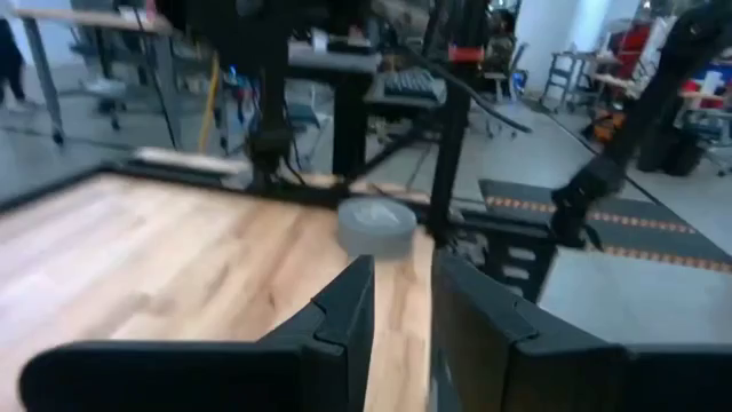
the grey tape roll @ (378, 222) width (real): 12.8 cm
